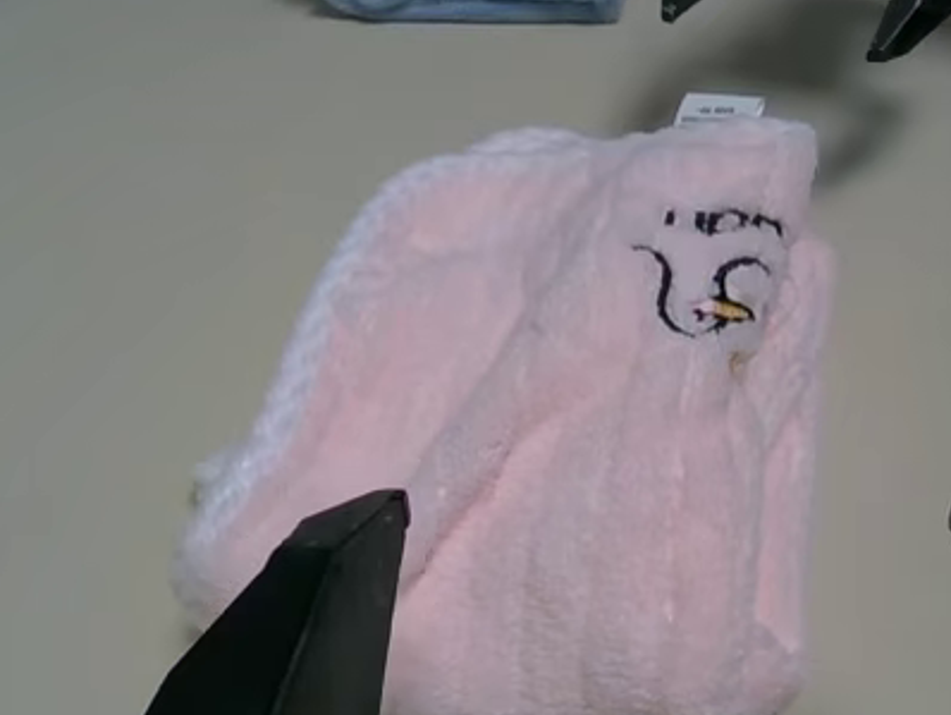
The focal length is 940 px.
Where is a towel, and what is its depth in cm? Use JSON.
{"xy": [577, 469], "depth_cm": 19.1}
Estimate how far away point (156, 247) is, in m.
0.310
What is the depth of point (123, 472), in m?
0.233
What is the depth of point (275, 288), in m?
0.292
